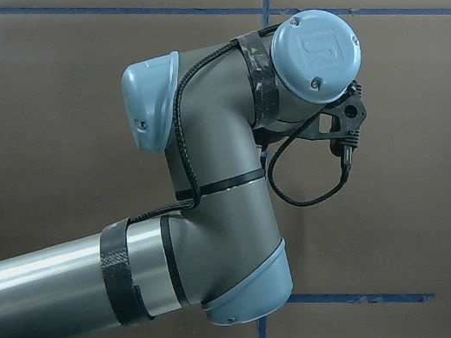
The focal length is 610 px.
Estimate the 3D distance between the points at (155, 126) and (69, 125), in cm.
40.7
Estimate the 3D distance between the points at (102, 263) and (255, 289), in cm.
11.8
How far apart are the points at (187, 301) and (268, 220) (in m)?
0.089
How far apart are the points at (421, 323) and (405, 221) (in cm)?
12.5
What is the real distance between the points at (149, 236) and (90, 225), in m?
0.351
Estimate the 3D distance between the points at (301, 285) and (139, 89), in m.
0.411
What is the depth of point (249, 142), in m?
0.494
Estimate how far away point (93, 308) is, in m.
0.458
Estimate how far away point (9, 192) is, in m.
0.796
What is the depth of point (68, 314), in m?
0.456
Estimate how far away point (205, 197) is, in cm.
47.3
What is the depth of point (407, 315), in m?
0.754
